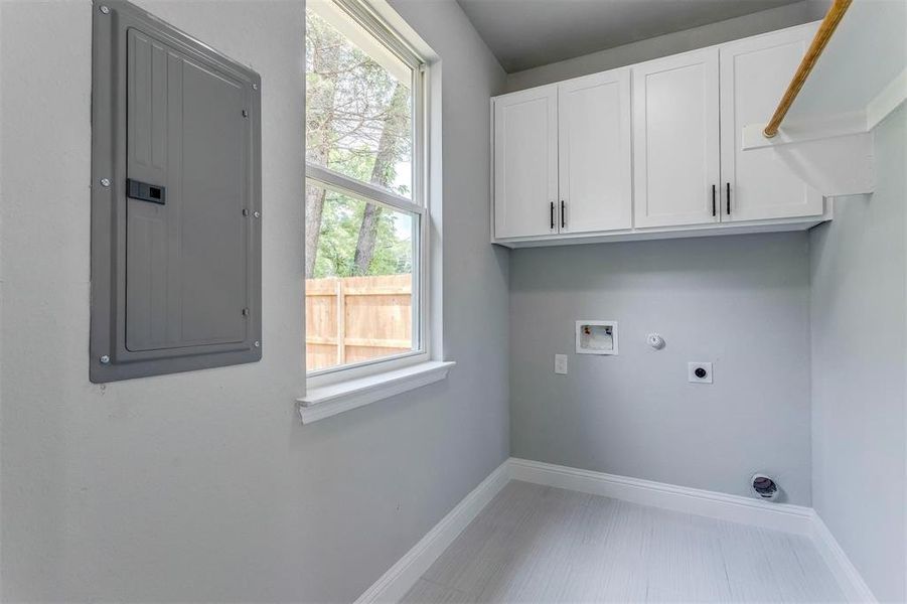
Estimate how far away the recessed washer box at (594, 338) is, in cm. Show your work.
Endpoints: (575, 338), (618, 338)
Real size ≈ 26.0 cm
Size in the image = 618 - 575 = 43 px
Focal length ≈ 440 px
Distance = focal length · real size / size in the image = 440 · 26.0 / 43 = 266.0 cm
